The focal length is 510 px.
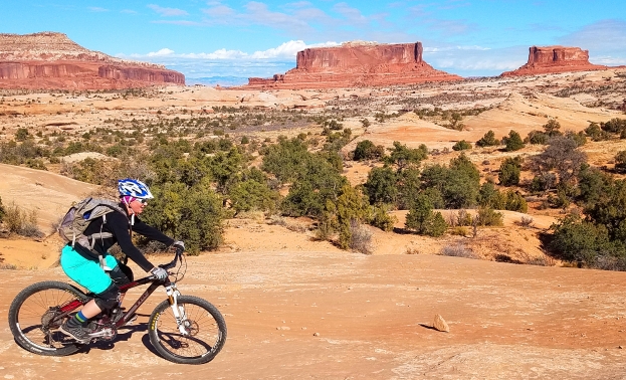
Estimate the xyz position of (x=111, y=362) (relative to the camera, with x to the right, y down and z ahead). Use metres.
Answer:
(-1.95, 1.67, 4.88)

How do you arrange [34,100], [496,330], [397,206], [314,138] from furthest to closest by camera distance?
[34,100], [314,138], [397,206], [496,330]

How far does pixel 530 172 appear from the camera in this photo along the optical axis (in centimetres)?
3049

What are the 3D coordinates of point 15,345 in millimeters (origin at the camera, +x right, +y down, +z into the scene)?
(-2933, 1533, 5006)

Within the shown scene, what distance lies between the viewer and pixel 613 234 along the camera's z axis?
15.5m

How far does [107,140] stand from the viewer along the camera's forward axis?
42.7 m

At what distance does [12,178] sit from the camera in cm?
2114

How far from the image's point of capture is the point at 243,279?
972cm

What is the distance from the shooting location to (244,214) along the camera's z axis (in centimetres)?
1981

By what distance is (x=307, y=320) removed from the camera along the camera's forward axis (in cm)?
715

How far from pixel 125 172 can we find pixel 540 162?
22.3 meters

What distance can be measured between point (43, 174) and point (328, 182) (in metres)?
12.8

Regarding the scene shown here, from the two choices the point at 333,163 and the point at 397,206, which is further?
the point at 333,163

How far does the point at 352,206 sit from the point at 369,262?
19.7ft

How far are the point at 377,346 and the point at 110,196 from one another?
17883 mm

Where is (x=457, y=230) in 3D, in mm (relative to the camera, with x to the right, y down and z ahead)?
(5272, 1486, 18303)

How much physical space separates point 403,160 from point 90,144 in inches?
972

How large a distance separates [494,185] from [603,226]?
12.6 metres

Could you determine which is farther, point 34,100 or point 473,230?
point 34,100

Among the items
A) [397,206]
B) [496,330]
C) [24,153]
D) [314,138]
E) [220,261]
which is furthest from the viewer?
[314,138]

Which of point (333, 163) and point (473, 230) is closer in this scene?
point (473, 230)

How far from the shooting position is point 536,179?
2729cm

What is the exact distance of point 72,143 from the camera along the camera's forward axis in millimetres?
38667
